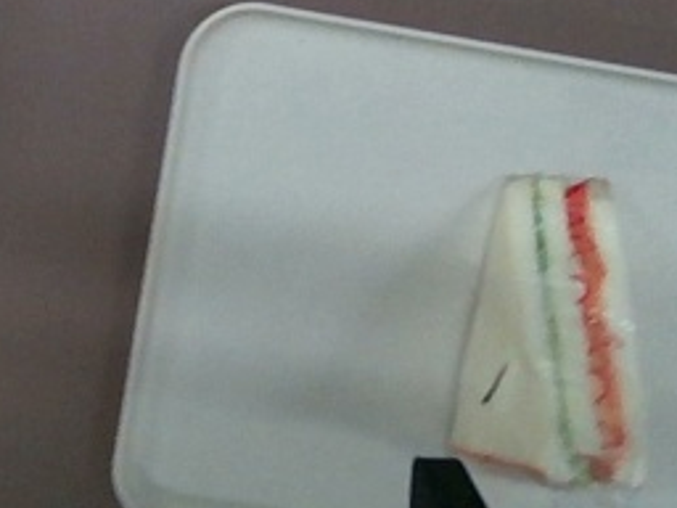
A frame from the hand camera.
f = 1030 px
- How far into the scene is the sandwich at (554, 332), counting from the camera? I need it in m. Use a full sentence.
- From where the picture was taken, the sandwich at (554, 332) is about 0.441 m away.
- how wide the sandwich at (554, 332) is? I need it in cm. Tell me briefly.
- Measured across, the sandwich at (554, 332) comes to 7.6 cm.
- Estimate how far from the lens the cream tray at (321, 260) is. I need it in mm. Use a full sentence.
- The distance from the camera to the cream tray at (321, 260) is 501 mm.
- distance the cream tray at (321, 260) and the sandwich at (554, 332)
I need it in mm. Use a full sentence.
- The actual distance between the cream tray at (321, 260) and the sandwich at (554, 332) is close to 113 mm.
